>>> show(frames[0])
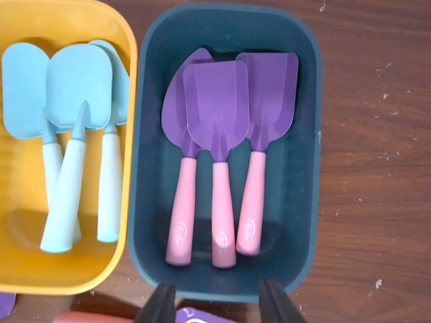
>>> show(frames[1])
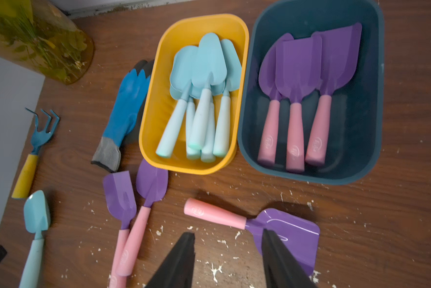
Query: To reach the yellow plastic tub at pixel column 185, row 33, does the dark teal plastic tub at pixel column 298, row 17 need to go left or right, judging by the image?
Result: left
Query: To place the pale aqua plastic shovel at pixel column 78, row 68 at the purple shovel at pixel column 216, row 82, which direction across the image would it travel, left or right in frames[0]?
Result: right
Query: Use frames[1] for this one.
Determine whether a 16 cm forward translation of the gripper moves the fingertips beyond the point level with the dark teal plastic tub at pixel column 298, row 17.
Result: no
